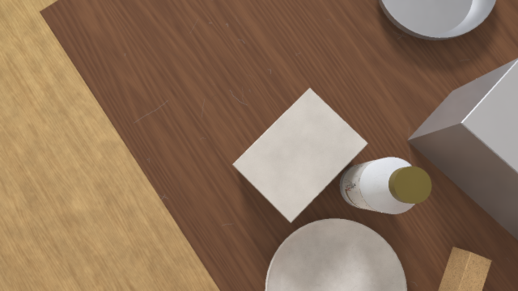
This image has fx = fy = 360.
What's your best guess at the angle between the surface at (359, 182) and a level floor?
90 degrees
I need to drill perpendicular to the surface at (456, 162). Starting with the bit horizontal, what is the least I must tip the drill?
0 degrees
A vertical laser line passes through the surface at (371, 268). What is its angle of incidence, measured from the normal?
0 degrees
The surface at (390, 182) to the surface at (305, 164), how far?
89 millimeters
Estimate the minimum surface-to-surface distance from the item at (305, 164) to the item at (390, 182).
13 millimeters
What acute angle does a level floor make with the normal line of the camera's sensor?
83 degrees
